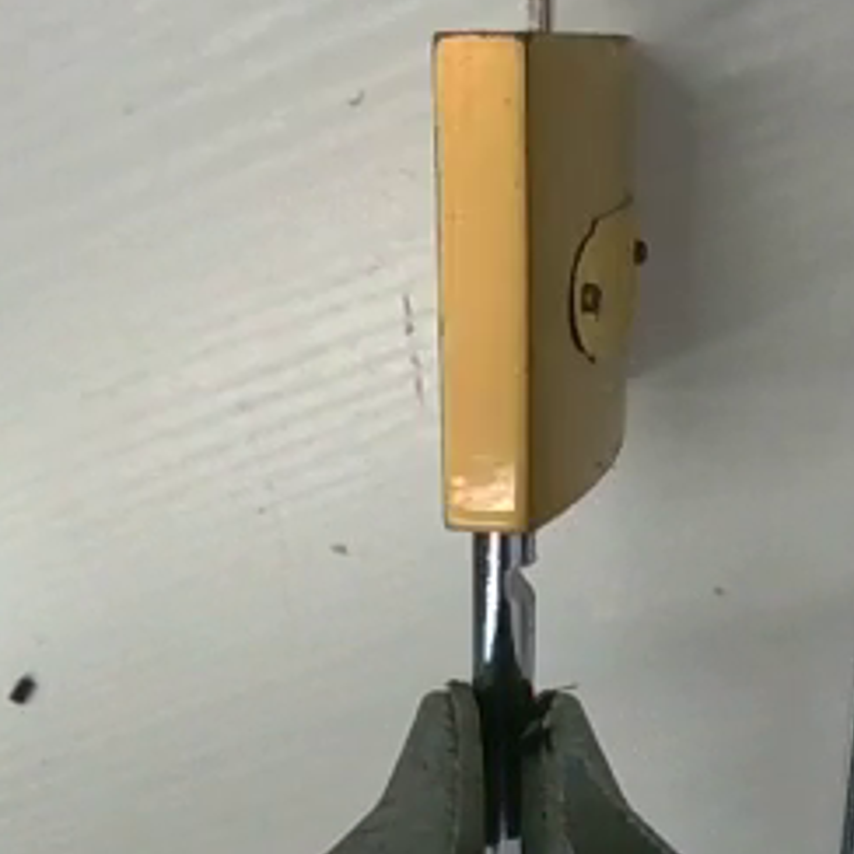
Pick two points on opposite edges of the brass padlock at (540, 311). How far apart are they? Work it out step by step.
Actual size ≈ 4.4 cm
Endpoints: (535, 32), (545, 521)
Apparent size = √((545 − 535)² + (521 − 32)²) = 489 px
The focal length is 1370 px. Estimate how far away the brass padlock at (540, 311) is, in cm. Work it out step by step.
Depth = focal length × actual size ÷ apparent size = 1370 × 4.4 ÷ 489 = 12.3 cm
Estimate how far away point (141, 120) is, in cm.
17.9
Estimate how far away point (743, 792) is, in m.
0.206
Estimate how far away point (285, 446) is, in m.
0.195
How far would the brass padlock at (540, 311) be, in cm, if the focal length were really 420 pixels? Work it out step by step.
Depth = focal length × actual size ÷ apparent size = 420 × 4.4 ÷ 489 = 3.8 cm
